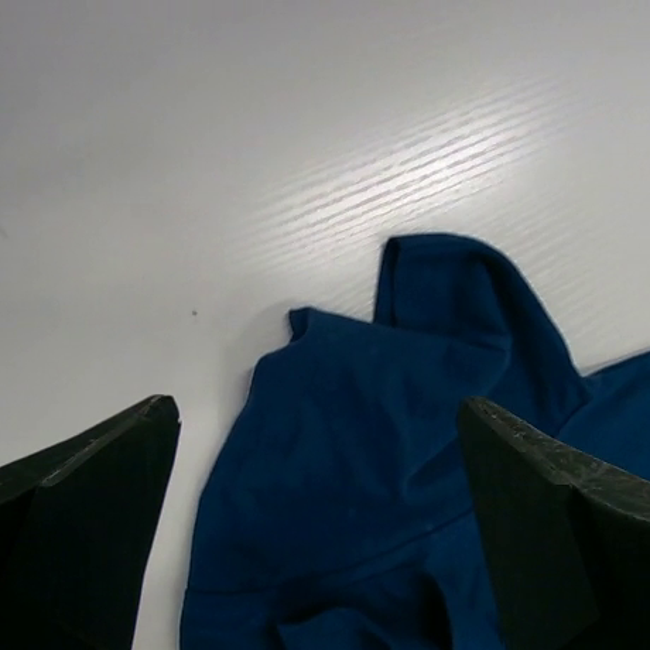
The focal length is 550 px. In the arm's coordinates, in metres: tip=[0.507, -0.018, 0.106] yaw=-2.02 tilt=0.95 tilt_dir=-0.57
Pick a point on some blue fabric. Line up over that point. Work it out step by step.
Blue fabric: pixel (338, 565)
Where the gripper would land: (293, 396)
Offset right in the image ≈ 0.020 m
Offset up in the image ≈ -0.074 m
Image right, in the arm's axes = (cos(yaw), sin(yaw)) = (cos(-2.02), sin(-2.02)) = (-0.434, -0.901)
Image up, in the arm's axes = (-sin(yaw), cos(yaw)) = (0.901, -0.434)
Move = offset right · image right + offset up · image up = 0.020 · (-0.434, -0.901) + (-0.074) · (0.901, -0.434) = (-0.075, 0.014) m
Goal = tip + move = (0.507, -0.018) + (-0.075, 0.014) = (0.432, -0.004) m
Distance to move = √((-0.075)² + 0.014²) = 0.076 m
Lined up already (within 0.02 m)? 0.076 ≥ 0.02, so no
